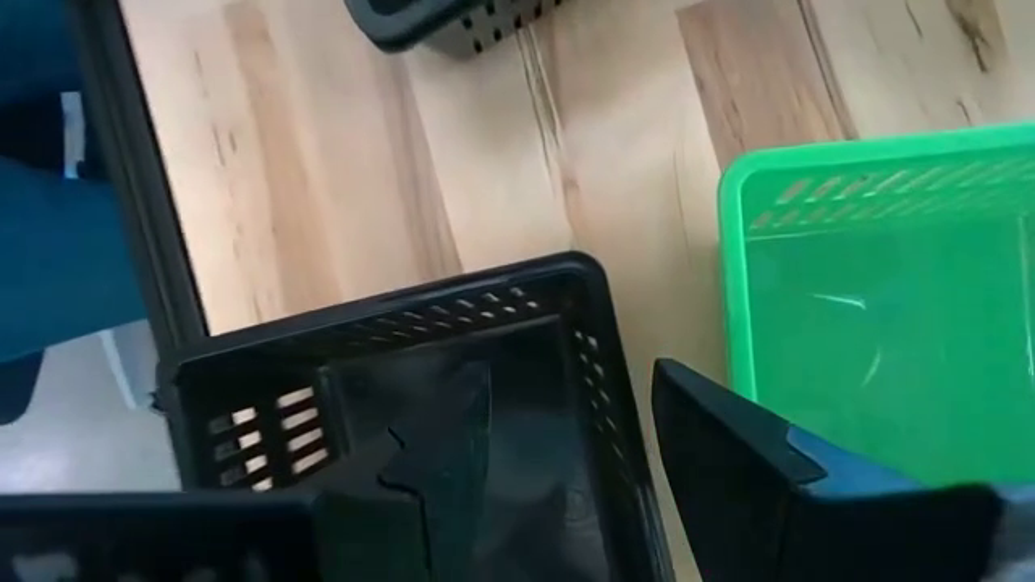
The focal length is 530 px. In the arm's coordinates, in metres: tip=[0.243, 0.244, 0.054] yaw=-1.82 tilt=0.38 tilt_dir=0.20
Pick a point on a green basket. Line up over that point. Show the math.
Green basket: pixel (878, 228)
Where the gripper would land: (590, 349)
Offset right in the picture ≈ 0.086 m
Offset up in the picture ≈ 0.037 m
Picture right, in the arm's axes = (cos(yaw), sin(yaw)) = (cos(-1.82), sin(-1.82)) = (-0.247, -0.969)
Picture up, in the arm's axes = (-sin(yaw), cos(yaw)) = (0.969, -0.247)
Move = offset right × picture right + offset up × picture up = 0.086 × (-0.247, -0.969) + 0.037 × (0.969, -0.247) = (0.015, -0.092) m
Goal = tip + move = (0.243, 0.244) + (0.015, -0.092) = (0.258, 0.152) m
Length of the move = √(0.015² + (-0.092)²) = 0.093 m
Lined up to begin with (within 0.02 m)? 0.093 ≥ 0.02, so no
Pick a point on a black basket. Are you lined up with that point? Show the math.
Black basket: pixel (285, 393)
Where the gripper would land: (590, 349)
Offset right in the picture ≈ -0.095 m
Offset up in the picture ≈ -0.015 m
Picture right, in the arm's axes = (cos(yaw), sin(yaw)) = (cos(-1.82), sin(-1.82)) = (-0.247, -0.969)
Picture up, in the arm's axes = (-sin(yaw), cos(yaw)) = (0.969, -0.247)
Move = offset right × picture right + offset up × picture up = -0.095 × (-0.247, -0.969) + (-0.015) × (0.969, -0.247) = (0.009, 0.096) m
Goal = tip + move = (0.243, 0.244) + (0.009, 0.096) = (0.252, 0.340) m
Length of the move = √(0.009² + 0.096²) = 0.096 m
Lined up (within 0.02 m)? 0.096 ≥ 0.02, so no
